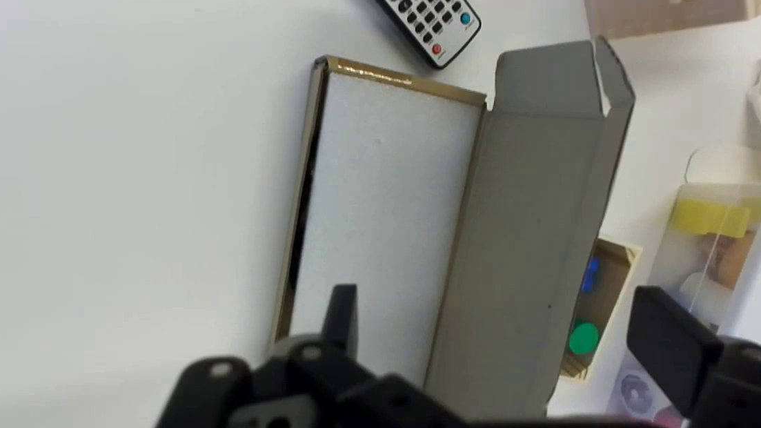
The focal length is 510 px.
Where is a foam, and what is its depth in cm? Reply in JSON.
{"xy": [397, 132], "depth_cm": 37.0}
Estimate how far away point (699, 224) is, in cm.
49.4
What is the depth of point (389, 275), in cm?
40.2
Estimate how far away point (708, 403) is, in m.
0.09
